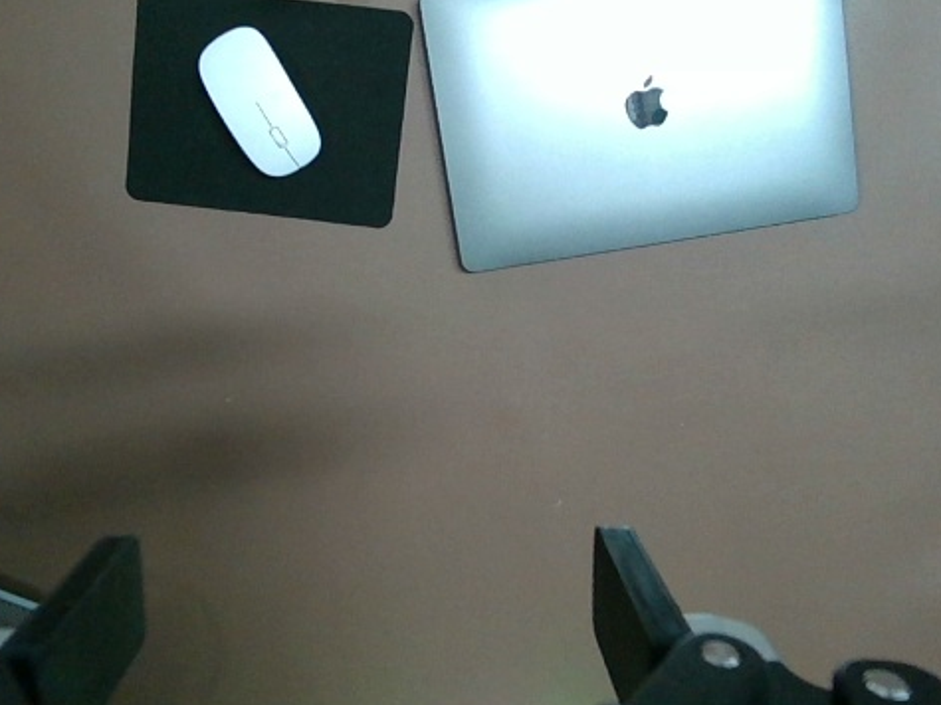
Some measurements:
Prompt: Up or down, going by the wrist camera, to point the end effector at the white mouse?
Response: Up

Prompt: In which direction and by how much should the end effector translate sideways to align with the white mouse?
Response: 10.6 cm left

Prompt: Measured only along the gripper's pointing direction, how far away from the fingertips is the white mouse?
Response: Around 41.1 cm

